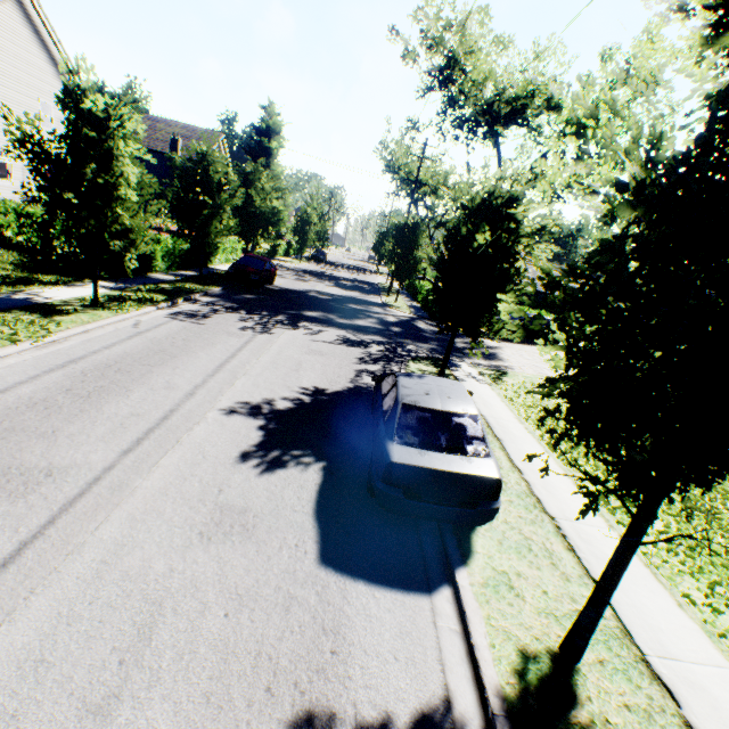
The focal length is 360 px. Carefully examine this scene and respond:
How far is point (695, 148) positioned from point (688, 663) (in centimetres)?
548

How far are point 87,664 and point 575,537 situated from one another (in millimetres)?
6509

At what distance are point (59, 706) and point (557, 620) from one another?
4.93 meters

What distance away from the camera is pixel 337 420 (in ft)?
26.7

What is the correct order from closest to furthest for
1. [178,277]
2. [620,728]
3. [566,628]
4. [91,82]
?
[620,728], [566,628], [91,82], [178,277]

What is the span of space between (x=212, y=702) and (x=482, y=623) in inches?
111

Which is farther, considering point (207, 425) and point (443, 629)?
point (207, 425)

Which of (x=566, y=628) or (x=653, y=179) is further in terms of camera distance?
(x=566, y=628)

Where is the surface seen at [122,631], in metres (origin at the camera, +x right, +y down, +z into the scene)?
(-2.21, 2.44, 3.32)

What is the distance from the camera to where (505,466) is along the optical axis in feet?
25.2

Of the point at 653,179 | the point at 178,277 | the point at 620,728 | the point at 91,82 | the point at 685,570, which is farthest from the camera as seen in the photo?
the point at 178,277

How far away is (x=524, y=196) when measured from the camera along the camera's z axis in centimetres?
990

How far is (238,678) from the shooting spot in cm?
319

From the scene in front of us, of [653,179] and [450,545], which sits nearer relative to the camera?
[653,179]

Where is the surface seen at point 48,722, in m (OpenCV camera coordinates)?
(-2.32, 2.62, 2.67)

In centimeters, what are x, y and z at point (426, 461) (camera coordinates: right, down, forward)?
(86, 135, 506)

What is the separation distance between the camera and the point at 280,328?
14.2 metres

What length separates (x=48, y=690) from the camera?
111 inches

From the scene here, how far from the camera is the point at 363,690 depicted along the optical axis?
3330 millimetres

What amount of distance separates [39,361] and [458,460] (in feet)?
28.2

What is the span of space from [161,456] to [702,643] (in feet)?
25.5

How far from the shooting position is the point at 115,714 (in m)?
2.79

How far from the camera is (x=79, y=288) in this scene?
12.8m
